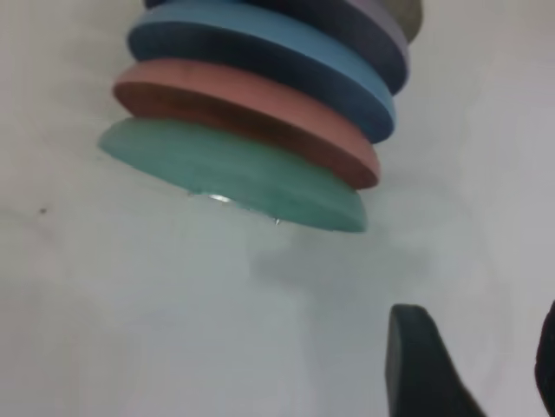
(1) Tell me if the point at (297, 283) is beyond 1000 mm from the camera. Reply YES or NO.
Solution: NO
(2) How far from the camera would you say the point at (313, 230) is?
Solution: 504 mm
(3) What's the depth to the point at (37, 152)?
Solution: 491 mm
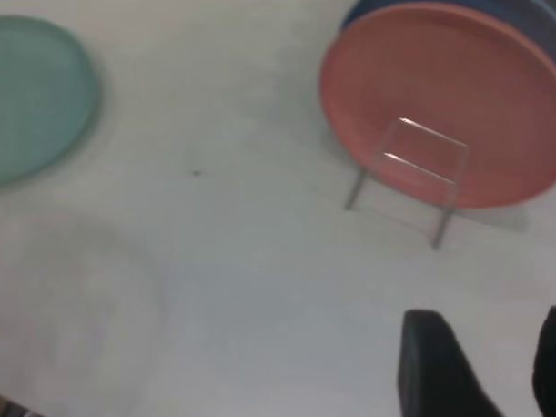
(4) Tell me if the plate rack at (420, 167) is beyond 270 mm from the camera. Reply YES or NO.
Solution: YES
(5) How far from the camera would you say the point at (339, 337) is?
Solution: 462 mm
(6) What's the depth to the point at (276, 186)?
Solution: 525 mm
